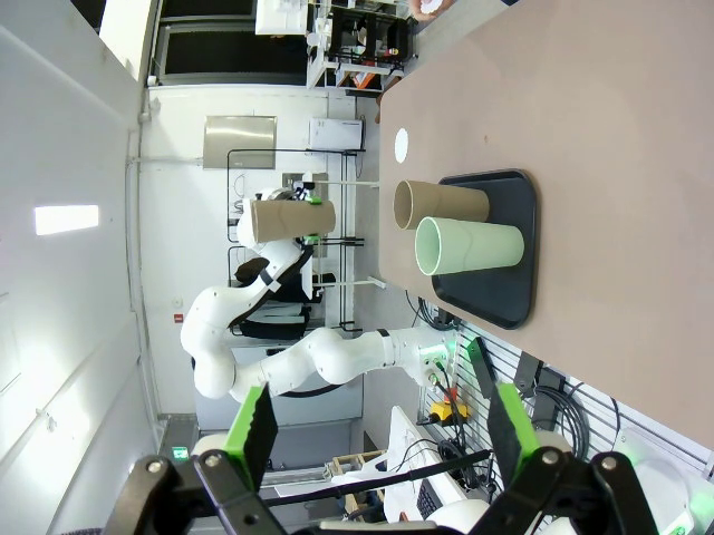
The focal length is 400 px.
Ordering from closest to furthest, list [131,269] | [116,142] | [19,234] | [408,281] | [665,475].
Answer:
[665,475], [408,281], [19,234], [116,142], [131,269]

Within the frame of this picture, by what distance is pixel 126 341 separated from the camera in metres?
3.510

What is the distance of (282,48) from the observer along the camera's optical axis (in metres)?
4.090

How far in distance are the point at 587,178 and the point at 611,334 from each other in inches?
8.14

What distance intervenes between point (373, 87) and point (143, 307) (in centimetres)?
342.3

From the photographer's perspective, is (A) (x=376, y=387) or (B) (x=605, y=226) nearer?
(B) (x=605, y=226)

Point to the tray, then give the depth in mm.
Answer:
(508, 302), 646 mm

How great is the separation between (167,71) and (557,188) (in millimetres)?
4734

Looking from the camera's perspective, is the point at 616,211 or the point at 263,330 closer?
the point at 616,211

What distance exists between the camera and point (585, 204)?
0.469 meters

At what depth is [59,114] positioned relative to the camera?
2167 millimetres

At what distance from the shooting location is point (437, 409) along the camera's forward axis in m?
1.064

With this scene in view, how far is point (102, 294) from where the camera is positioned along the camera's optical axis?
3.089 metres

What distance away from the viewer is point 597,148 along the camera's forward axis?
43.4 cm

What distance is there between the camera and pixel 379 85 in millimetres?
3437

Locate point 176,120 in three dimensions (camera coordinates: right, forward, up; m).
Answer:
(-2.037, 3.948, 1.752)

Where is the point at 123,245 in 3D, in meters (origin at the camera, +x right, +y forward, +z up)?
(-2.424, 3.634, 0.315)

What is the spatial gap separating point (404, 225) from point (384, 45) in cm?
284.6
